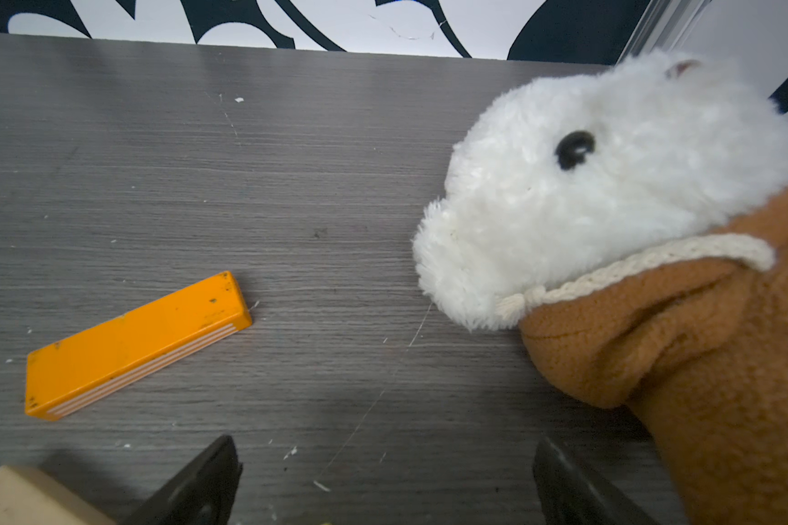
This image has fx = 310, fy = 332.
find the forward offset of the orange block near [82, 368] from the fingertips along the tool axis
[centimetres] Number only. 3.8
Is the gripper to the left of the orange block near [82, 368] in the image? no
